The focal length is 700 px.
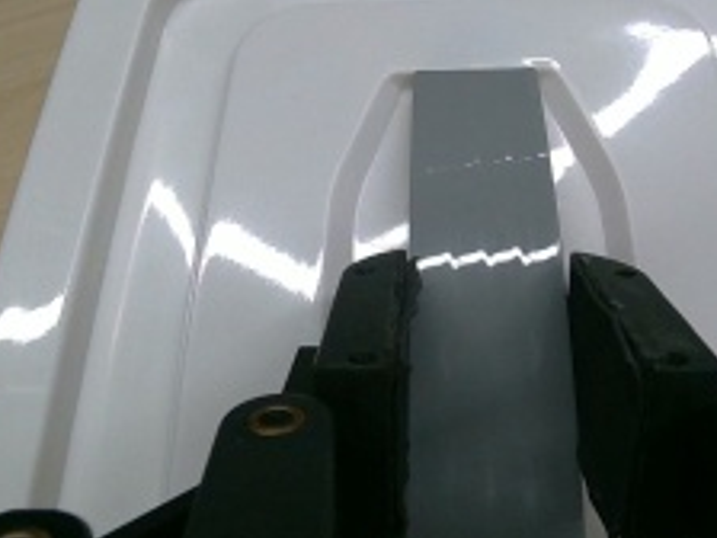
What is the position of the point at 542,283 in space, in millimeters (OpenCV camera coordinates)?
(26, 2, 97)

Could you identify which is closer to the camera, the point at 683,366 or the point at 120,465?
the point at 683,366

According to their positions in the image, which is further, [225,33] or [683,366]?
[225,33]

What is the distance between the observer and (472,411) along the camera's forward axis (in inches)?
3.56

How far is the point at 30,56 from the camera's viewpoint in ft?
1.105

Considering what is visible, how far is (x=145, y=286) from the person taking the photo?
0.119m

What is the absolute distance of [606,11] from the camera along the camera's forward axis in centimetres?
14.0

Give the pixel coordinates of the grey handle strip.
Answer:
[488, 196]

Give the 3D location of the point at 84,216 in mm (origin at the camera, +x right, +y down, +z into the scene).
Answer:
(-44, -8, 118)

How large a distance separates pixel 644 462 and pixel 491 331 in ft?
0.095

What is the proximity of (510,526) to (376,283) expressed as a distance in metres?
0.035

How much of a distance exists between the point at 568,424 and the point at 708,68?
83 millimetres

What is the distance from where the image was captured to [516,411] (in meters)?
0.090

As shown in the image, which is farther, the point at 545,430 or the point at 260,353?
the point at 260,353

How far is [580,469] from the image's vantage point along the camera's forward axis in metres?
0.087

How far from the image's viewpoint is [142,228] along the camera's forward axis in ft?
0.413

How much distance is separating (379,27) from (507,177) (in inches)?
2.15

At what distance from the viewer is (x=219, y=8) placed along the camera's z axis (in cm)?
15.5
